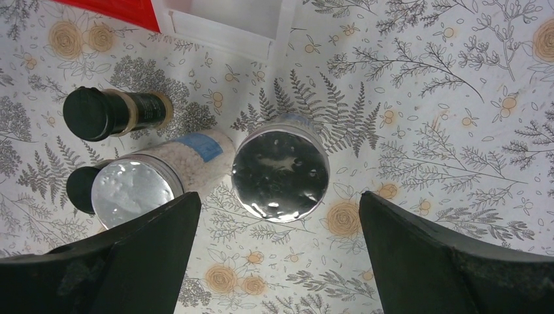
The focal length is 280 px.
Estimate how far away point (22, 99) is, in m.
0.327
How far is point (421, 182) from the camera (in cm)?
30.6
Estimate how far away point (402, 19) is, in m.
0.273
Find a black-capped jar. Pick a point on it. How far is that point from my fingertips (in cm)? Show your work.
Where the fingertips would meet: at (278, 195), depth ≈ 14.9 cm
Black-capped jar: at (106, 112), depth ≈ 21.0 cm
Forward = object depth - fingertip depth = 21.0 - 14.9 = 6.1 cm
Right of the fingertips ≈ -12.9 cm
Down from the fingertips ≈ -5.4 cm
Straight-line distance = √(forward² + right² + down²) = √(6.1² + (-12.9)² + (-5.4)²) = 15.3 cm
